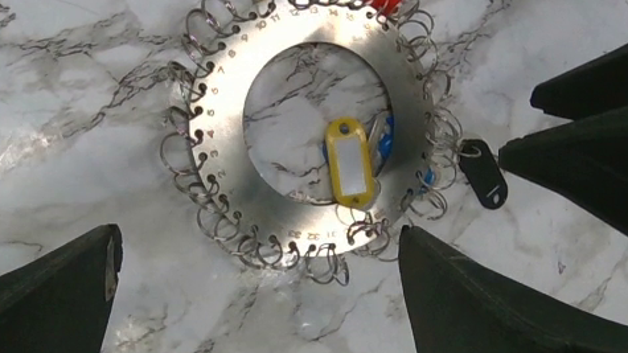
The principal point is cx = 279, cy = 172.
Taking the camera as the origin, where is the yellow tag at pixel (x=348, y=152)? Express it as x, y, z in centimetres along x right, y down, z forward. (3.6, -1.1, 27.7)
